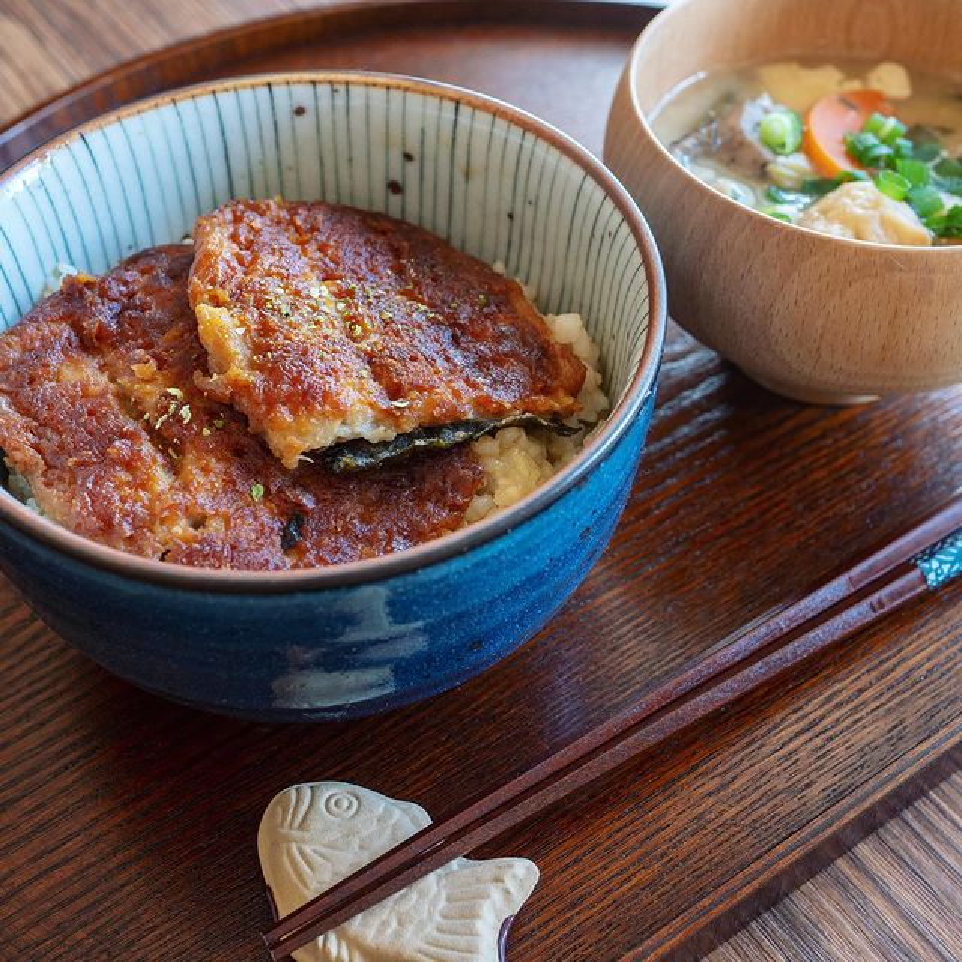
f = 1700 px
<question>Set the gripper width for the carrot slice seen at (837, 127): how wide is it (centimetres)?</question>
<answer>2.0</answer>
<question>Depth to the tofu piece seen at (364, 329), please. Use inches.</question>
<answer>14.1</answer>
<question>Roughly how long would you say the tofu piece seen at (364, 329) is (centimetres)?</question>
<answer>8.5</answer>
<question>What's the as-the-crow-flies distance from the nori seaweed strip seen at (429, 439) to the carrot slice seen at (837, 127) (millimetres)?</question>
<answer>165</answer>
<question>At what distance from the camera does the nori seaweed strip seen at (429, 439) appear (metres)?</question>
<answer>0.348</answer>
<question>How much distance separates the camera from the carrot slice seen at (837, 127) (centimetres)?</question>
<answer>44.4</answer>
